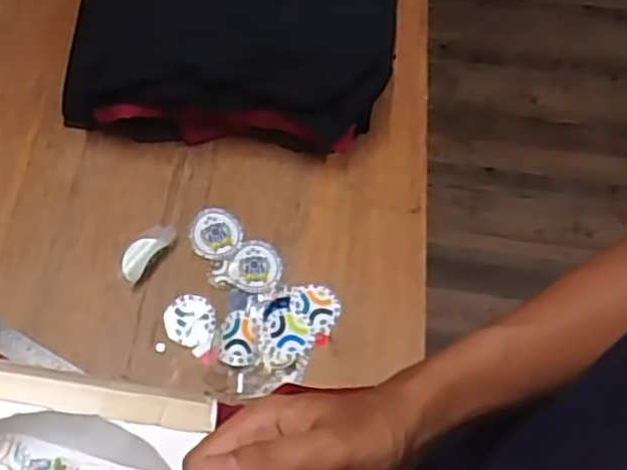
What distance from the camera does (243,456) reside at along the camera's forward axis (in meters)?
0.353

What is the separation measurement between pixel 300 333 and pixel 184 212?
0.197 meters

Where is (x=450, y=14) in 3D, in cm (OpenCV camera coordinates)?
(36.2, -59.8, 202.5)

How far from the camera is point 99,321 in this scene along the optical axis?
752 millimetres

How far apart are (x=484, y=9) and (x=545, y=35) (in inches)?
7.00

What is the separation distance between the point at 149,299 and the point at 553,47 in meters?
1.643

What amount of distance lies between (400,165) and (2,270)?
477 mm

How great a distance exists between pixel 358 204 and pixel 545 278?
1025 mm

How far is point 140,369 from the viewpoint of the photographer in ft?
2.438

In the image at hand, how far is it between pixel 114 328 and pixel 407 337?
1.037 ft

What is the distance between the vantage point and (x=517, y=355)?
435 mm

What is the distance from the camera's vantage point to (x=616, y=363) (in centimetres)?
41.4

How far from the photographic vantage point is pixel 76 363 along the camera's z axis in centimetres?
72.9

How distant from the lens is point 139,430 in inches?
21.62

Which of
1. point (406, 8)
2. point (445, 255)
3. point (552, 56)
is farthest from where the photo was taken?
point (552, 56)

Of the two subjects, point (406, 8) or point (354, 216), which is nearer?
point (354, 216)

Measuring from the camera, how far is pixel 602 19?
2146 mm

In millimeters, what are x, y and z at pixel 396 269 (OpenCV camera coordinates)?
(89, 39, 828)

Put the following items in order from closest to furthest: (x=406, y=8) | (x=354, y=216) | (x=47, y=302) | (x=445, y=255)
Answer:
(x=47, y=302)
(x=354, y=216)
(x=406, y=8)
(x=445, y=255)

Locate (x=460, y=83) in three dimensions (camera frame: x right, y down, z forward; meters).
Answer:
(0.374, -0.394, 1.951)

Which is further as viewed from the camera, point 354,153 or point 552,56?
point 552,56

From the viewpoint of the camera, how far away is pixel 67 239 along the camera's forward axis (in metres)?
0.778

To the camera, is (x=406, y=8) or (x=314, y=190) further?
(x=406, y=8)
